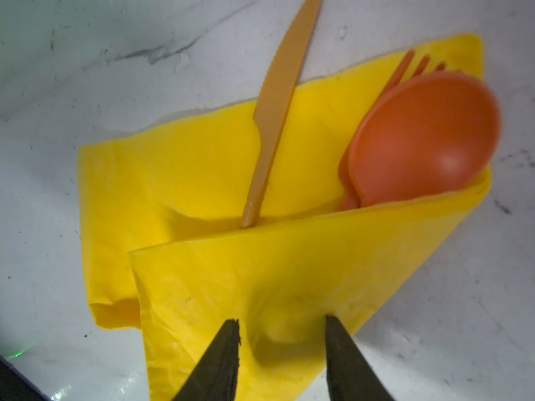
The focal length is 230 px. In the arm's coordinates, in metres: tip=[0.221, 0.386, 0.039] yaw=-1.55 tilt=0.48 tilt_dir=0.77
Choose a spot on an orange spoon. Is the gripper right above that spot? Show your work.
Orange spoon: pixel (420, 150)
Going straight down, the gripper lands at: (277, 326)
Error right in the picture ≈ 0.047 m
Error up in the picture ≈ 0.068 m
Picture right, in the arm's axes = (cos(yaw), sin(yaw)) = (cos(-1.55), sin(-1.55)) = (0.021, -1.000)
Picture up, in the arm's axes = (-sin(yaw), cos(yaw)) = (1.000, 0.021)
Move = error right * picture right + error up * picture up = 0.047 * (0.021, -1.000) + 0.068 * (1.000, 0.021) = (0.069, -0.046) m
Goal = tip + move = (0.221, 0.386) + (0.069, -0.046) = (0.290, 0.340) m
Length of the move = sqrt(0.069^2 + (-0.046)^2) = 0.083 m
Lined up (within 0.02 m)? 0.083 >= 0.02, so no
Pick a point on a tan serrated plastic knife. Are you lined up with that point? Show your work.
Tan serrated plastic knife: pixel (279, 84)
Going straight down, the gripper lands at: (277, 326)
Error right in the picture ≈ -0.004 m
Error up in the picture ≈ 0.095 m
Picture right, in the arm's axes = (cos(yaw), sin(yaw)) = (cos(-1.55), sin(-1.55)) = (0.021, -1.000)
Picture up, in the arm's axes = (-sin(yaw), cos(yaw)) = (1.000, 0.021)
Move = error right * picture right + error up * picture up = -0.004 * (0.021, -1.000) + 0.095 * (1.000, 0.021) = (0.095, 0.006) m
Goal = tip + move = (0.221, 0.386) + (0.095, 0.006) = (0.316, 0.392) m
Length of the move = sqrt(0.095^2 + 0.006^2) = 0.095 m
Lined up (within 0.02 m)? 0.095 >= 0.02, so no
